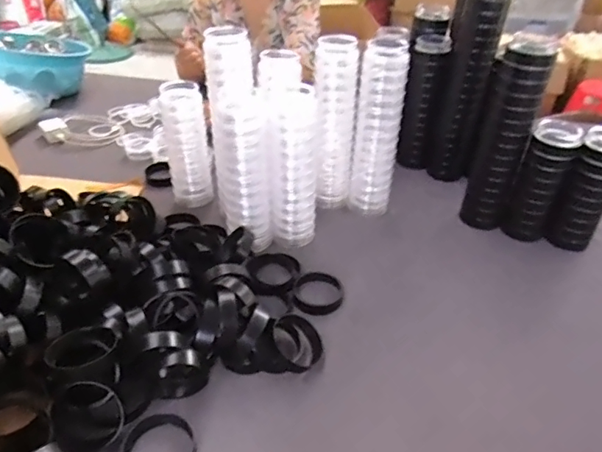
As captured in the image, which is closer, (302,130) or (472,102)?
(302,130)

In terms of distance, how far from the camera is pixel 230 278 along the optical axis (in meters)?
0.565

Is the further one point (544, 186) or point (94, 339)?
point (544, 186)

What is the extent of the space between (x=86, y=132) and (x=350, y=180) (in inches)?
24.15

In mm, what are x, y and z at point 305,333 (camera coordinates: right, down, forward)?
(5, 131, 579)

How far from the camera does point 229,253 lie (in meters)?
0.687

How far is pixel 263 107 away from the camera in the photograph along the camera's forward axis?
63.2 cm

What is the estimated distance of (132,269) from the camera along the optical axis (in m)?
0.597

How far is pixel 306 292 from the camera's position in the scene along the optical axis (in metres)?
0.632

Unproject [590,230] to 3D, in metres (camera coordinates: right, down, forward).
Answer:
(0.448, 0.007, 0.732)

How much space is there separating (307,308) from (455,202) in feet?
1.278

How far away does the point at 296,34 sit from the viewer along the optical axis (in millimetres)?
1135

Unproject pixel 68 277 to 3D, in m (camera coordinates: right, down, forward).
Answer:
(-0.282, 0.062, 0.574)

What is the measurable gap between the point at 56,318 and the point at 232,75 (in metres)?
0.391

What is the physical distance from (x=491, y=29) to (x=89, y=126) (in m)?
0.838

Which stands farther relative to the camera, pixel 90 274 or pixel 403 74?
pixel 403 74

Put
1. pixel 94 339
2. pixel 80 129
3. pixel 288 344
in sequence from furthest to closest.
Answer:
pixel 80 129
pixel 288 344
pixel 94 339

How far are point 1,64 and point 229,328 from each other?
944mm

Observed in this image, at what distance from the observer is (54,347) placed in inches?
18.78

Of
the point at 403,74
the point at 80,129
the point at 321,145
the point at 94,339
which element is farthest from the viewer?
the point at 80,129

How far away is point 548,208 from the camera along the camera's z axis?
0.727m

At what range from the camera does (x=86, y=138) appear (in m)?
1.033

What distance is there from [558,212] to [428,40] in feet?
1.211
